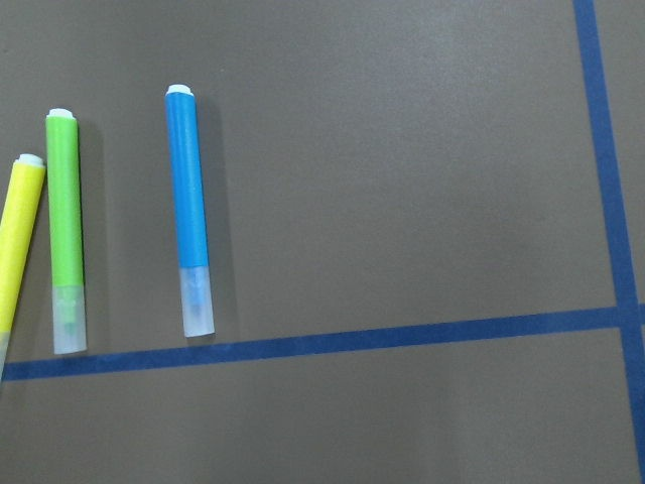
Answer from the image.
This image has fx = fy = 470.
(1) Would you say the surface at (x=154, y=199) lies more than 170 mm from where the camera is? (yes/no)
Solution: yes
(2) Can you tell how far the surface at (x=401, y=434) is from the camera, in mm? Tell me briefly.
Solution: From the viewpoint of this photo, the surface at (x=401, y=434) is 234 mm away.
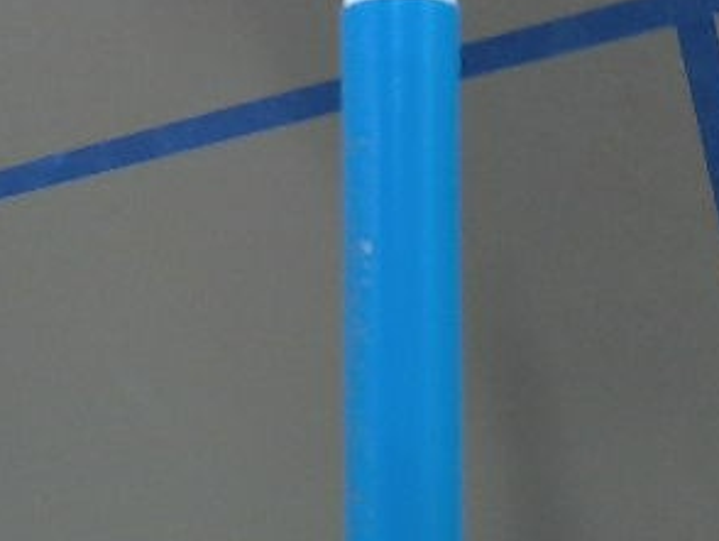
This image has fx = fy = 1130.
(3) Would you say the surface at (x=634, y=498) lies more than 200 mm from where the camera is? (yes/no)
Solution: yes
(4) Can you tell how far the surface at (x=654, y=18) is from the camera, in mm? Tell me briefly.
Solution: From the viewpoint of this photo, the surface at (x=654, y=18) is 305 mm away.
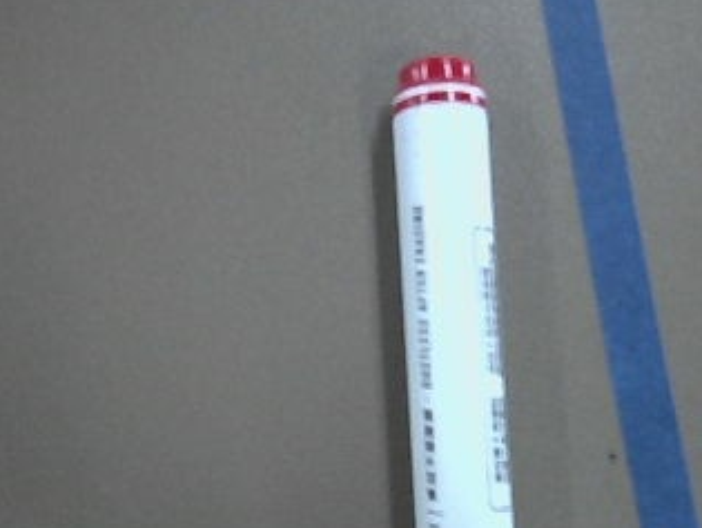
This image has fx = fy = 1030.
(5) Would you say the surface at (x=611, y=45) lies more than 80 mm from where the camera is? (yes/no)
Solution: yes
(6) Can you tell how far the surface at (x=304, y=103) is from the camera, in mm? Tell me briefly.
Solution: From the viewpoint of this photo, the surface at (x=304, y=103) is 179 mm away.
